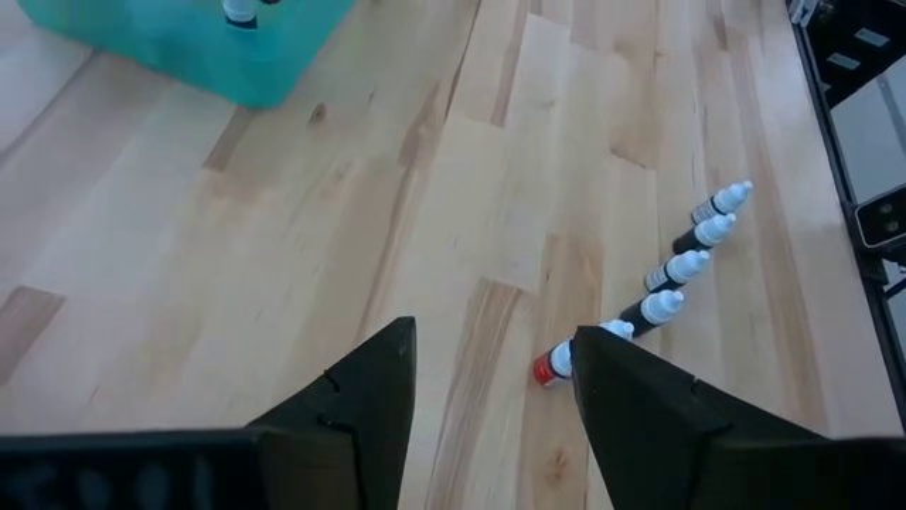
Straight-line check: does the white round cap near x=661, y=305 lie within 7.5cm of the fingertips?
no
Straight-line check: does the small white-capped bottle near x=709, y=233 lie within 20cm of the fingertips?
no
